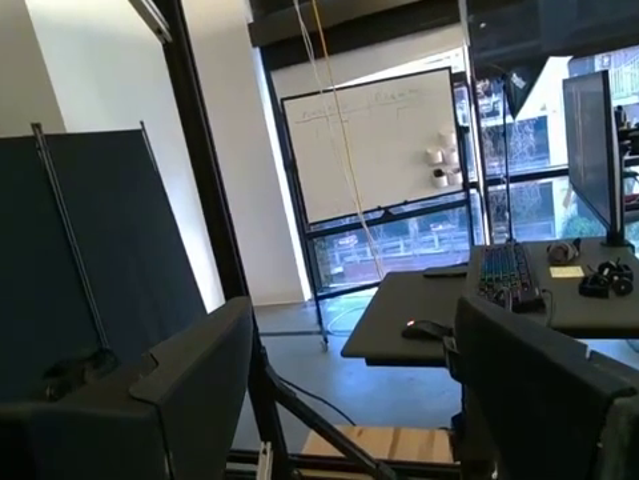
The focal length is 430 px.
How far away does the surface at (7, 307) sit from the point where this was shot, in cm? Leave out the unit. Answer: 188.7
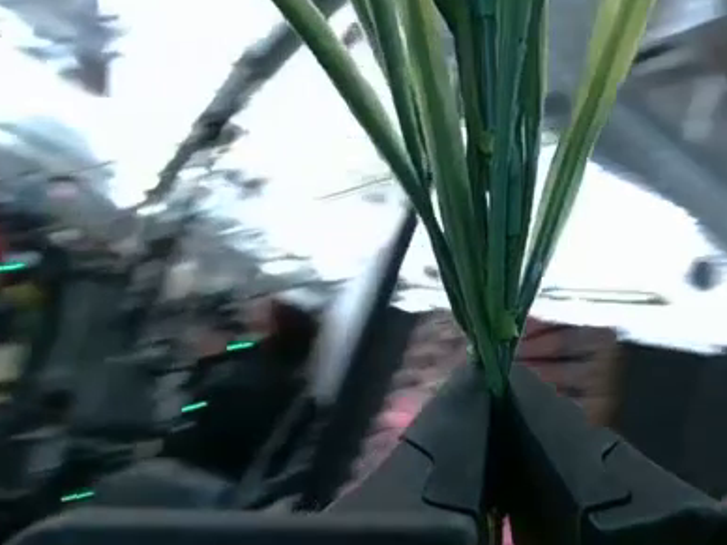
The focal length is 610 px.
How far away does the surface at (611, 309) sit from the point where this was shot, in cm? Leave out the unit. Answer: 375.7
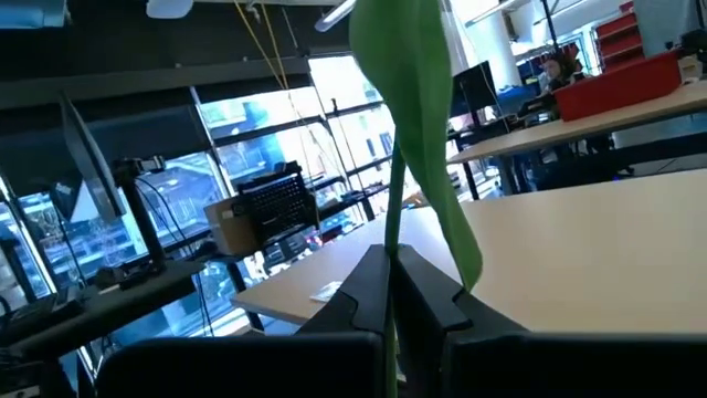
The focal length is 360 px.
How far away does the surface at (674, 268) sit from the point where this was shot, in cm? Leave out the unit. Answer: 49.5
